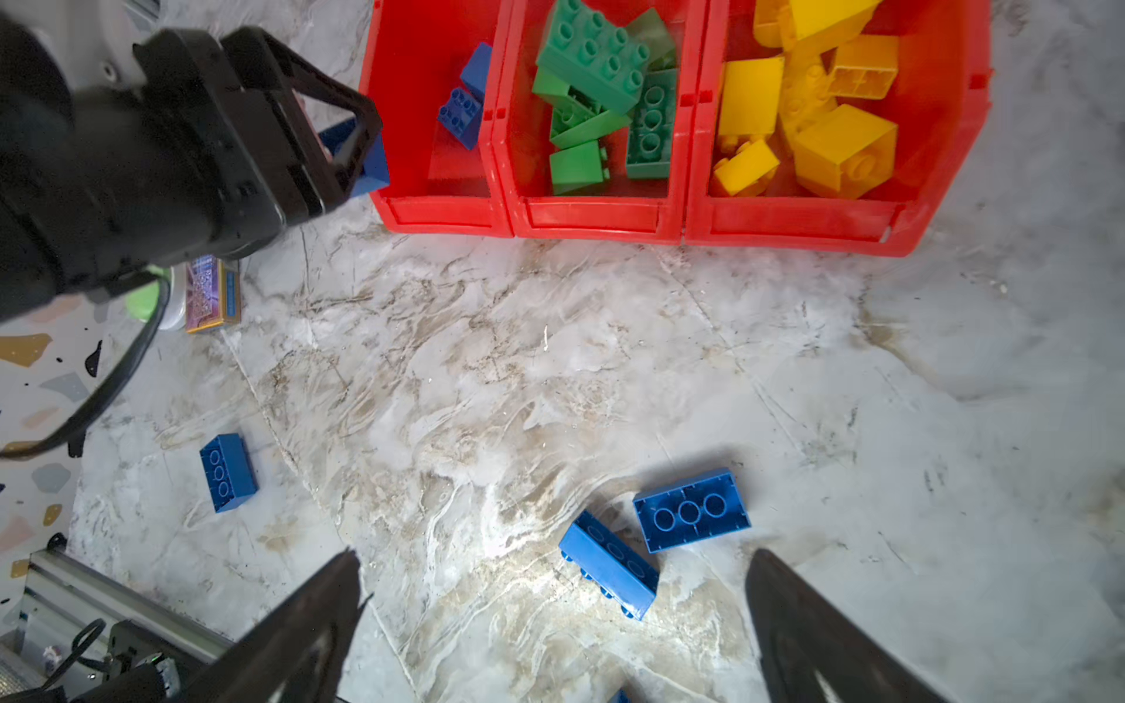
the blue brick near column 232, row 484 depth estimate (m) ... 0.377
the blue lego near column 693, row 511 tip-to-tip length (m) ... 0.064
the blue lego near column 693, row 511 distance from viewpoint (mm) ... 252
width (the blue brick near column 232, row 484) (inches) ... 1.7
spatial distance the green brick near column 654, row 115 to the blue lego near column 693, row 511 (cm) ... 25.1
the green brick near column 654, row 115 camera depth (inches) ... 10.8
